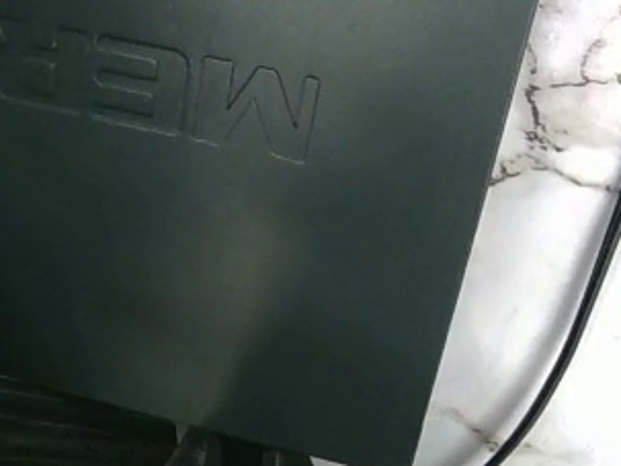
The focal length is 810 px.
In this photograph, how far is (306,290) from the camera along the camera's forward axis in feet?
0.372

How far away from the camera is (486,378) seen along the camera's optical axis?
0.456 feet

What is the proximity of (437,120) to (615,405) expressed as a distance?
64mm

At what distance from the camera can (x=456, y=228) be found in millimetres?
109

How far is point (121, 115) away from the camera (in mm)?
111

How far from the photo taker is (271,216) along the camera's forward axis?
112 millimetres

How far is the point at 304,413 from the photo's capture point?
0.388 ft

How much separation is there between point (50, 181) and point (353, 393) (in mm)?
53

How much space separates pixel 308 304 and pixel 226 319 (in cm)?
1.2

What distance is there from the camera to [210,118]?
0.110m

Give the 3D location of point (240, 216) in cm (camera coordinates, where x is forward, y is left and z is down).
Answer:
(11.2, 1.0, -0.2)

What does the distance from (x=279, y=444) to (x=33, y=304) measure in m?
0.043

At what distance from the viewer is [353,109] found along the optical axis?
107mm

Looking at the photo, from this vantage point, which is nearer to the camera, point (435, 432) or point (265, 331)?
point (265, 331)

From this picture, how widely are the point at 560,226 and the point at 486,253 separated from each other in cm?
1.2

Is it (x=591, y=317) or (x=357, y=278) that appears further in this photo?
(x=591, y=317)

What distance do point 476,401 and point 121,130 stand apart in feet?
0.248

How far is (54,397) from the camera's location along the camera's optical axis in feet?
0.413

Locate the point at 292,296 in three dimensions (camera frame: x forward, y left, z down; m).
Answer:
(0.114, 0.003, 0.009)

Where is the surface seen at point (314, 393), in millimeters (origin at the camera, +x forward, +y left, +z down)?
(117, -1, 24)

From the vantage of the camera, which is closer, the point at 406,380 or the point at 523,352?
the point at 406,380
